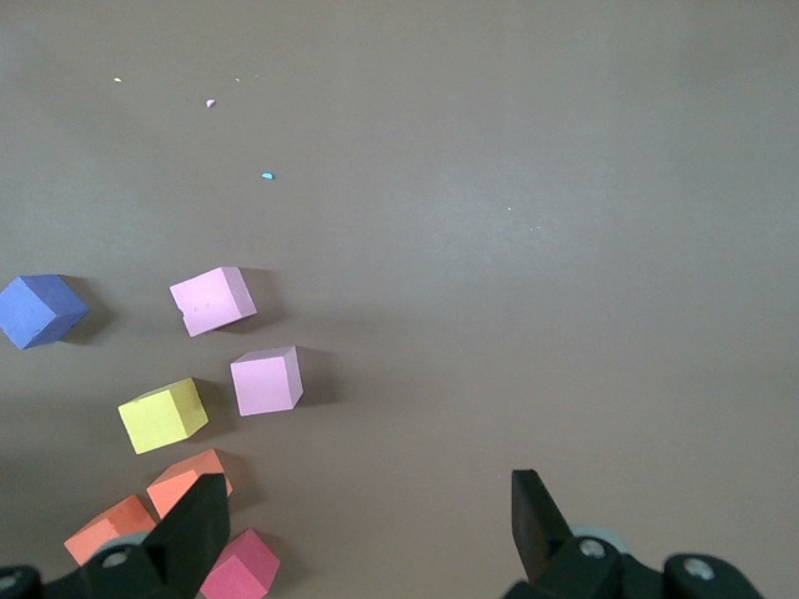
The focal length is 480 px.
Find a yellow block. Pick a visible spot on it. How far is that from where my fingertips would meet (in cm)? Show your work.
Where the fingertips would meet: pixel (370, 477), depth ≈ 16.4 cm
Yellow block: pixel (165, 417), depth ≈ 53.6 cm
Forward = object depth − fingertip depth = 53.6 − 16.4 = 37.2 cm
Right of the fingertips ≈ -25.4 cm
Down from the fingertips ≈ 7.0 cm
Straight-line distance = √(forward² + right² + down²) = √(37.2² + (-25.4)² + 7.0²) = 45.6 cm
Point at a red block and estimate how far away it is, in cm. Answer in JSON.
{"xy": [245, 568], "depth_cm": 54.9}
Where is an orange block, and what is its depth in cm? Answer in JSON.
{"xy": [126, 518], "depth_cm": 56.8}
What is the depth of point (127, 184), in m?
0.573
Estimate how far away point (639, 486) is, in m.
0.595
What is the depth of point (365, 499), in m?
0.601
